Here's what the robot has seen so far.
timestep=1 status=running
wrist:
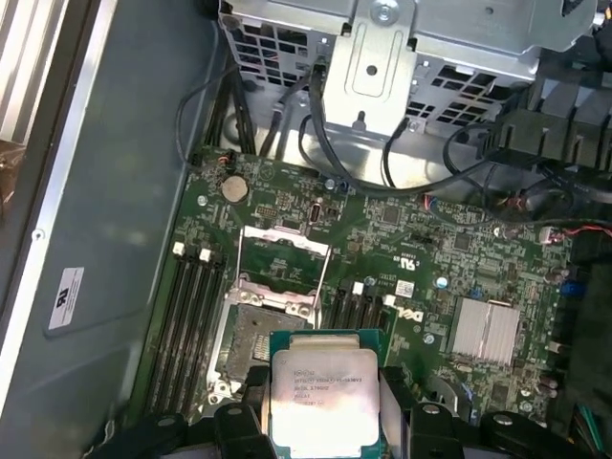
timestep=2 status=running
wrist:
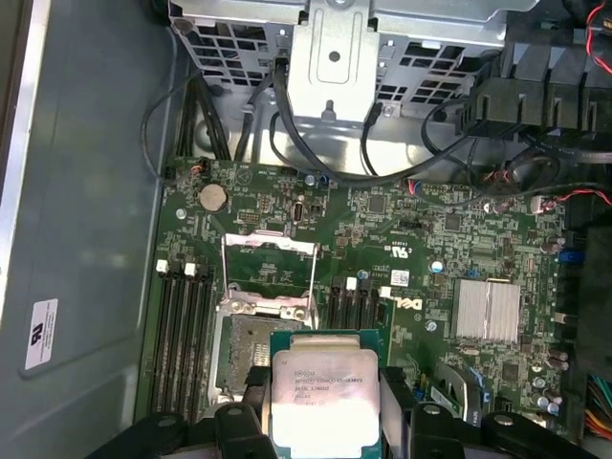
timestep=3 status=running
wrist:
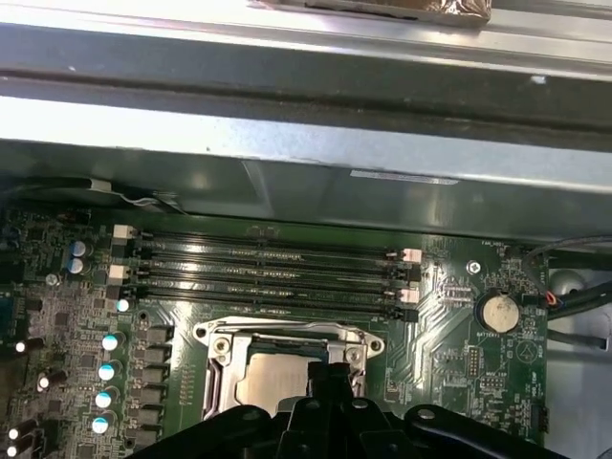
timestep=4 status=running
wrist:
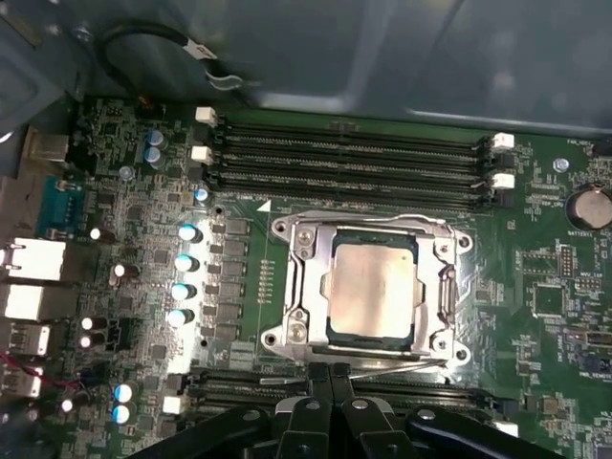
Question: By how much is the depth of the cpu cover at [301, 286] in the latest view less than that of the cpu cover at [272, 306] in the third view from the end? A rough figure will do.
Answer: 9 cm

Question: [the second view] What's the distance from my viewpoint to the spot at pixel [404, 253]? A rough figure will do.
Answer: 28 cm

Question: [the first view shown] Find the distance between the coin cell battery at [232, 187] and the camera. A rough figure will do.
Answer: 29 cm

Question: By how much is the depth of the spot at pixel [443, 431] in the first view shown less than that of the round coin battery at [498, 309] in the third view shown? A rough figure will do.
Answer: 10 cm

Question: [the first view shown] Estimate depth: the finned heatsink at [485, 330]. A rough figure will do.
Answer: 28 cm

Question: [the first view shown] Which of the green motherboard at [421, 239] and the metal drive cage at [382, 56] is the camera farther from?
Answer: the green motherboard

